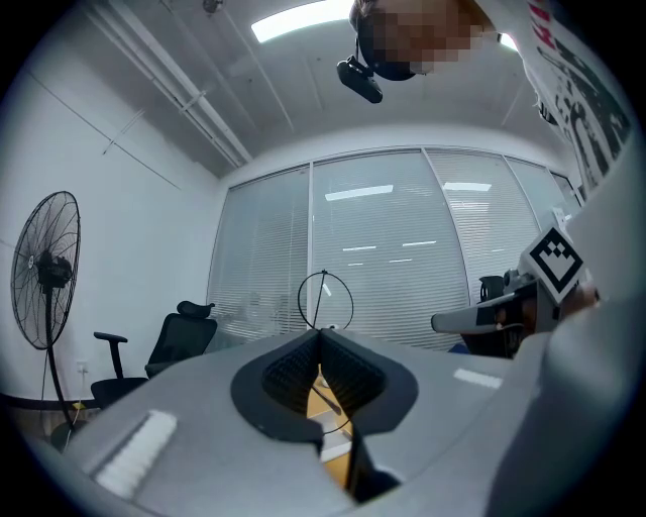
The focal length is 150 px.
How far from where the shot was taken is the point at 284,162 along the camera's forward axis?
1.50 metres

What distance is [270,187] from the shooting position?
1459 millimetres

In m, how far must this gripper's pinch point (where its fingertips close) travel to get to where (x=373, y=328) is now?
0.94

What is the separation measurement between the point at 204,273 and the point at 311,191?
4.402 feet

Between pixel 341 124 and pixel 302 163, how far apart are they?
0.76m

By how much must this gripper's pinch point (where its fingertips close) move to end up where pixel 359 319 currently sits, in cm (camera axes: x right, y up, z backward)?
(26.0, -35.9, -81.6)

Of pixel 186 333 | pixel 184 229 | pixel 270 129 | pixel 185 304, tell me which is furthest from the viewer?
pixel 270 129

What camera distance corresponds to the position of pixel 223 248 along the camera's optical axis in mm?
1401

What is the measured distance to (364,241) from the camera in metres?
1.05

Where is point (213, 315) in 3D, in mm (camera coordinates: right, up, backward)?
(-1002, -568, -1231)

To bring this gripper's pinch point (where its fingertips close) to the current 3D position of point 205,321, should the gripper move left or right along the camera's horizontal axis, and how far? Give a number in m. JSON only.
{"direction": "left", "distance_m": 0.866}

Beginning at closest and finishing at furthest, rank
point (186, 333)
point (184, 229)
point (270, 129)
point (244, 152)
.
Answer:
point (186, 333), point (184, 229), point (244, 152), point (270, 129)

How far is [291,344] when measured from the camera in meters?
0.08

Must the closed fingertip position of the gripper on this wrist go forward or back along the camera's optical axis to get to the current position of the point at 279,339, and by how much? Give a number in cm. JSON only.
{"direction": "back", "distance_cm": 2.2}

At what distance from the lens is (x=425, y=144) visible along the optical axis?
1112mm

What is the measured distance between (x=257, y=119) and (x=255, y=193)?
140.4 cm

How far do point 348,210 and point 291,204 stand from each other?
52.3 cm

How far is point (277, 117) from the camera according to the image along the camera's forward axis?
1.78m

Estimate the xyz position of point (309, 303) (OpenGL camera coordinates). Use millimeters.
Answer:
(-64, -328, -1025)

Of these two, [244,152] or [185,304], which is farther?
[244,152]

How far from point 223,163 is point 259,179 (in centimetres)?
90.1

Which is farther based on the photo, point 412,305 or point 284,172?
point 284,172

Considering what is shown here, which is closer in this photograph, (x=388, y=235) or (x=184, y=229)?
(x=388, y=235)

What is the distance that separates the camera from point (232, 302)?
3.977 feet

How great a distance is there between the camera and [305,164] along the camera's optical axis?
1.40 m

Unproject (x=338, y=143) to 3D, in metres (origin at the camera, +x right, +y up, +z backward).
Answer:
(0.212, 1.185, -1.382)

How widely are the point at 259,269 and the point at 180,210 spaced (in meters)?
1.07
